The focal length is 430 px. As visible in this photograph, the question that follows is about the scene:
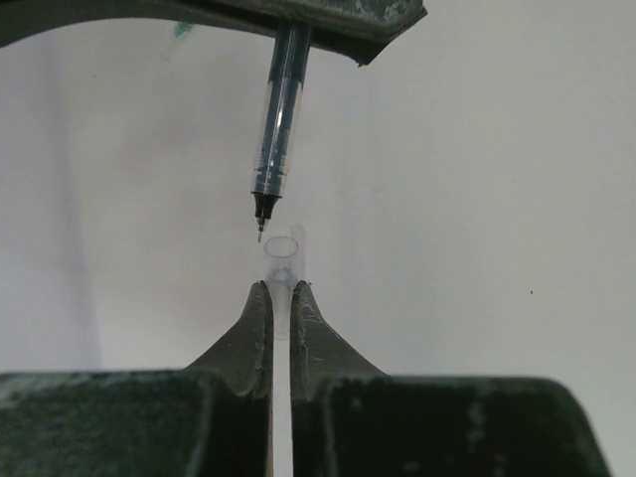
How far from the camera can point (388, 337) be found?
12.53 inches

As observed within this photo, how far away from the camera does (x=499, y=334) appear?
0.269m

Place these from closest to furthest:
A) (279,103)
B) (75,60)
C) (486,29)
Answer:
1. (279,103)
2. (486,29)
3. (75,60)

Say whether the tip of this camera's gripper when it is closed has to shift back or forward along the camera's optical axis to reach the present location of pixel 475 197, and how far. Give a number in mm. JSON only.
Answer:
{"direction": "forward", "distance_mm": 118}

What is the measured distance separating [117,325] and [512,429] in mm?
641

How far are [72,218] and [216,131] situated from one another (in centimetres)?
36.0

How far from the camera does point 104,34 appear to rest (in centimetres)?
51.2

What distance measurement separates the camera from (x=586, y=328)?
0.240 m

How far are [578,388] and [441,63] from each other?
0.205m

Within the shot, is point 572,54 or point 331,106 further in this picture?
point 331,106

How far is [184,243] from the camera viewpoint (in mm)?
460

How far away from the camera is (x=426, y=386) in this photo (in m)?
0.034

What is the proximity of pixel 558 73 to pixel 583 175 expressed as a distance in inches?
2.19

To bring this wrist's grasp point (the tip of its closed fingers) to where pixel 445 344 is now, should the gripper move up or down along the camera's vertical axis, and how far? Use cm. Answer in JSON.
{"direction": "down", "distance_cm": 5.2}

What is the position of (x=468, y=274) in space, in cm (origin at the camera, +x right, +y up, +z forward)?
(9.4, -2.3, 27.5)

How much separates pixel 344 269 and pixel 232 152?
158 mm

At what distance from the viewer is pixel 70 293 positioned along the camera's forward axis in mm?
625

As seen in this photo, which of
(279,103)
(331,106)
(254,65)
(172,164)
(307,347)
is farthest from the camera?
(172,164)

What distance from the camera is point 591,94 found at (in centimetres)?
22.6

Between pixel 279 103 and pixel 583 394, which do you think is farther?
pixel 583 394

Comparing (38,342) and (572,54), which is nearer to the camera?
(572,54)

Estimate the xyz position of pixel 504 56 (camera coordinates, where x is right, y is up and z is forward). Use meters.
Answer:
(0.105, 0.103, 0.247)

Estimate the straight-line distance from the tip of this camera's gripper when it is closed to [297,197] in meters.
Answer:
0.211

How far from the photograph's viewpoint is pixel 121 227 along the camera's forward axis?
21.42 inches

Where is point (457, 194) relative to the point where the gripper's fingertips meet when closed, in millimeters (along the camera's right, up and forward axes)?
(99, 46, 125)

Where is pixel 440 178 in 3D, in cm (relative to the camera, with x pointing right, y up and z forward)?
(7.8, 3.8, 27.9)

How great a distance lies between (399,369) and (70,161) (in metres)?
0.568
